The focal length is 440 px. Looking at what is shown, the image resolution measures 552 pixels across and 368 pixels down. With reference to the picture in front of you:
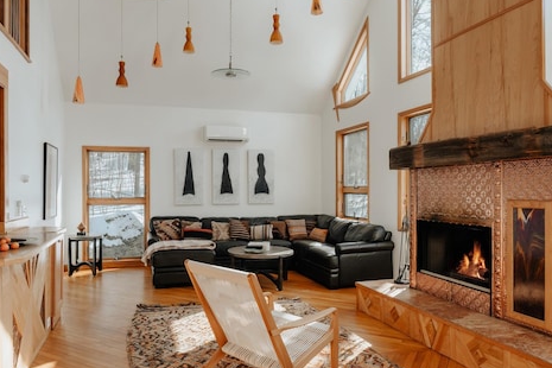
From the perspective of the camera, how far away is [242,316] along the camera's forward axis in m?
2.48

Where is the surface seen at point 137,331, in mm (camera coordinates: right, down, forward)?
(-1268, 1351, 4014)

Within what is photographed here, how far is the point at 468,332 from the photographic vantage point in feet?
10.4

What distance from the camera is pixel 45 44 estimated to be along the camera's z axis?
5.85 m

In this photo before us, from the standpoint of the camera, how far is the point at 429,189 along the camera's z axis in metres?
4.31

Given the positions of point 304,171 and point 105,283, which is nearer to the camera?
point 105,283

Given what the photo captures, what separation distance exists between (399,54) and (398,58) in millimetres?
60

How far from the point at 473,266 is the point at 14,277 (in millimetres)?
3485

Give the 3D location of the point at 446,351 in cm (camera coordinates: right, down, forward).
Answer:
(132, 130, 339)

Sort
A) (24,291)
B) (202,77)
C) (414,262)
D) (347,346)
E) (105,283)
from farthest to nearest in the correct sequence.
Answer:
(202,77)
(105,283)
(414,262)
(347,346)
(24,291)

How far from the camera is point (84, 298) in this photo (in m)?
5.25

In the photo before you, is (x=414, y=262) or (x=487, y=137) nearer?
(x=487, y=137)

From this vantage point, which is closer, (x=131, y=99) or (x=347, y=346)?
(x=347, y=346)

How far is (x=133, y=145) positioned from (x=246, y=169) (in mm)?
1979

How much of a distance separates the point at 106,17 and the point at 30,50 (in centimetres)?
169

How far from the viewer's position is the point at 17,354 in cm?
286

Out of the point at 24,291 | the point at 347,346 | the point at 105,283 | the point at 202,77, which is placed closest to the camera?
the point at 24,291

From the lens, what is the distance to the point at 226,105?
7.95m

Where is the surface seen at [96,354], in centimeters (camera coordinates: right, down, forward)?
(-142, 136, 349)

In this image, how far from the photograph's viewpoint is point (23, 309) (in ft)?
9.83

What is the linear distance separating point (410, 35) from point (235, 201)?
3.96 meters

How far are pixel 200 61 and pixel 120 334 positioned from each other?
4605mm

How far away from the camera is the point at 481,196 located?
3623 mm
